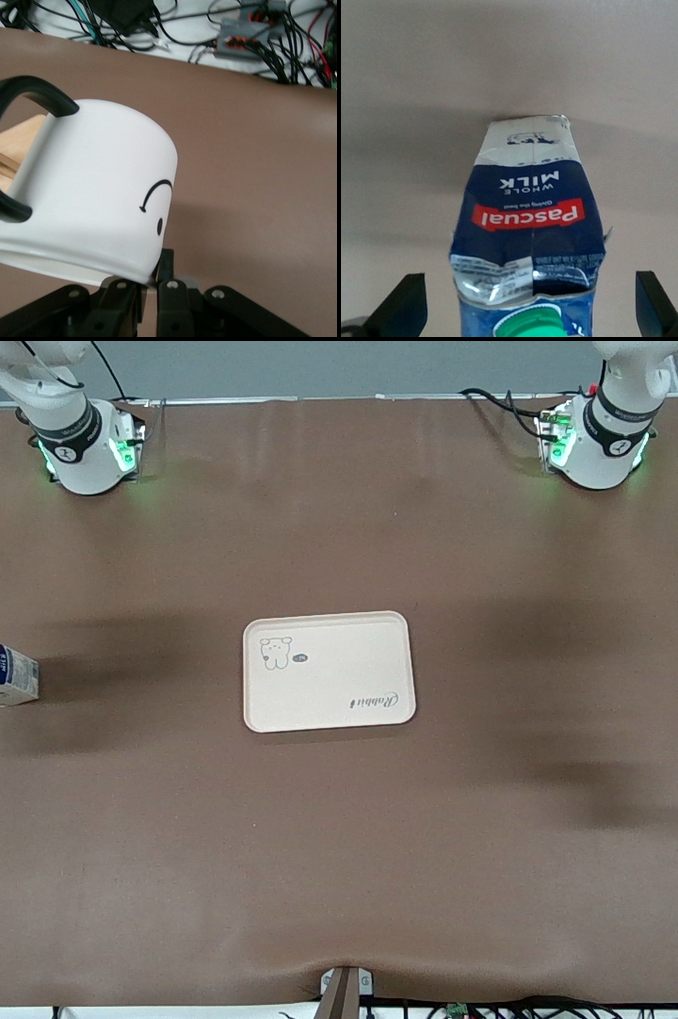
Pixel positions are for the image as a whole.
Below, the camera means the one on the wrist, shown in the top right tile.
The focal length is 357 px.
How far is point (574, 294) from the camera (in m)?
0.150
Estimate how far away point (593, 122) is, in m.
0.332
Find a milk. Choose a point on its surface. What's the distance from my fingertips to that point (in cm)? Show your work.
Where the fingertips would meet: pixel (531, 277), depth ~ 16.4 cm
Milk: pixel (527, 240), depth ~ 15.7 cm
Ahead = object depth - fingertip depth = 15.7 - 16.4 = -0.7 cm
Right of the fingertips ~ -0.1 cm
Down from the fingertips ~ -1.9 cm
Total distance = sqrt(ahead**2 + right**2 + down**2) = sqrt((-0.7)**2 + (-0.1)**2 + (-1.9)**2) = 2.0 cm
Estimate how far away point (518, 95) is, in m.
0.320
